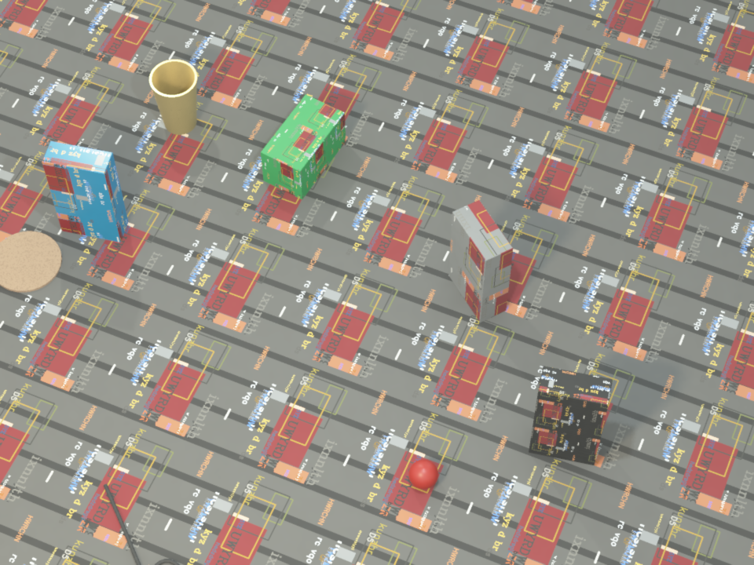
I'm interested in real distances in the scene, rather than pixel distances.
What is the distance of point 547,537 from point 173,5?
1.070 m

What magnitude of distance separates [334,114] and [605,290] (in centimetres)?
47.4

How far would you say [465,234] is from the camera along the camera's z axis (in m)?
2.326

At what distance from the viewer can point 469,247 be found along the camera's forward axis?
2.335 m

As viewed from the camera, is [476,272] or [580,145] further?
[580,145]

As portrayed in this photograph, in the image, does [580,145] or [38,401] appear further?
[580,145]

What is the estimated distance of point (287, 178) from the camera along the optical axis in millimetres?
2521

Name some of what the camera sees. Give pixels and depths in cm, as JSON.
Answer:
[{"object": "box", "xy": [569, 415], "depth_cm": 221.2}, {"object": "ball", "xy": [423, 474], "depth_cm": 226.6}]

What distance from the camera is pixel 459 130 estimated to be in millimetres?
2613

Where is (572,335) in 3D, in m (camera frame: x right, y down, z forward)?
(0.276, 0.075, 2.421)

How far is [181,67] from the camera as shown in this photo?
2559 mm

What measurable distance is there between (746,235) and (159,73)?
89.6 centimetres

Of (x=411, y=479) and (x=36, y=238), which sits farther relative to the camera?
(x=36, y=238)

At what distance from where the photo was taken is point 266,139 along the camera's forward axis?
260.6 centimetres

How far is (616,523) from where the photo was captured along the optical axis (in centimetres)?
226.9

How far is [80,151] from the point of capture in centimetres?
238.2

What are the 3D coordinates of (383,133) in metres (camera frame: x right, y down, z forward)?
(0.010, -0.226, 2.611)

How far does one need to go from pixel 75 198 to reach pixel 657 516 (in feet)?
3.015
